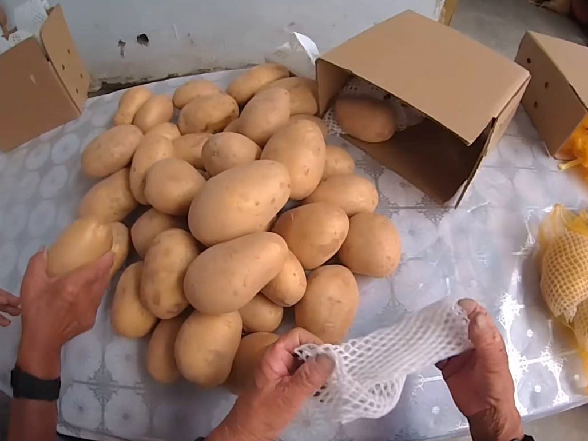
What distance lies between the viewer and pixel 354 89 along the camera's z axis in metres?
0.562

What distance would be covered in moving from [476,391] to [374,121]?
42.0cm

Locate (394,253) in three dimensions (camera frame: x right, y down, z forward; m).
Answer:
(0.127, 0.040, 0.431)

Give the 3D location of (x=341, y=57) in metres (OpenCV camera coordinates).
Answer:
(0.065, -0.245, 0.482)

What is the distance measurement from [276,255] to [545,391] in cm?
42.8

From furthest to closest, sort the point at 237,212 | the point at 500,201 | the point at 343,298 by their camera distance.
the point at 500,201 > the point at 343,298 > the point at 237,212

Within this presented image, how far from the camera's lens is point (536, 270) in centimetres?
45.1

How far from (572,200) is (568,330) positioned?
25.2 cm

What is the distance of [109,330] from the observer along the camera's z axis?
44.7cm

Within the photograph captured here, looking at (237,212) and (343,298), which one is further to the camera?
(343,298)

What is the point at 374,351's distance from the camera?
0.990 ft

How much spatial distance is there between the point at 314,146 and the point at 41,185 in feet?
1.888

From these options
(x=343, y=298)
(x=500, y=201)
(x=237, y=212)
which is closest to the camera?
(x=237, y=212)

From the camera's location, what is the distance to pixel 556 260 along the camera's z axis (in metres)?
0.409

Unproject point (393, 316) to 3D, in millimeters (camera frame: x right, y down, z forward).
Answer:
(133, 127, 444)

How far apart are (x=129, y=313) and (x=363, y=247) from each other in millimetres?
309

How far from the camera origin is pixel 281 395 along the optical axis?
0.268 m

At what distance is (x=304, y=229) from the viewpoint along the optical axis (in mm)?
414

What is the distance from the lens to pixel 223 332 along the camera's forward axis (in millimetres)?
355

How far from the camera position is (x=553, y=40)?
0.536 m

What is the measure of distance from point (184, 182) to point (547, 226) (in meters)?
0.559

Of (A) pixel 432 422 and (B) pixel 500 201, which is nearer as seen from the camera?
(A) pixel 432 422
